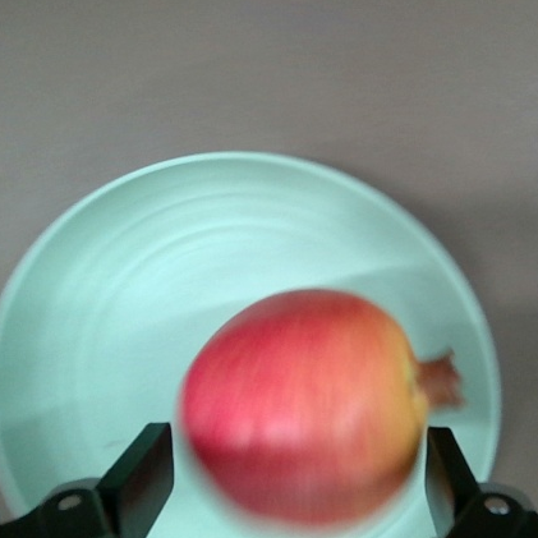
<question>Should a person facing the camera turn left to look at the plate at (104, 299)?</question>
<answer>No</answer>
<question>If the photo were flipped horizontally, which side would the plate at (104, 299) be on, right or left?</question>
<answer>Right</answer>
